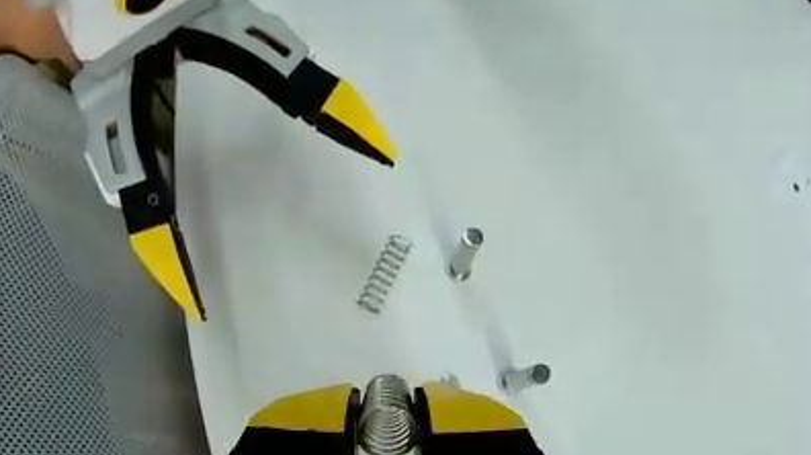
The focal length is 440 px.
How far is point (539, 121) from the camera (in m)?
0.341
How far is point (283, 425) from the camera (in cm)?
8.4
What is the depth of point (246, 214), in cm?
30.8
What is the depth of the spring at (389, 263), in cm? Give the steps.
True span ≈ 5.5 cm
Opposite edges: (366, 310), (403, 236)
Apparent span = √((403 − 366)² + (310 − 236)²) = 83 px
Distance = focal length × true span / apparent span = 440 × 5.5 / 83 = 29.2 cm
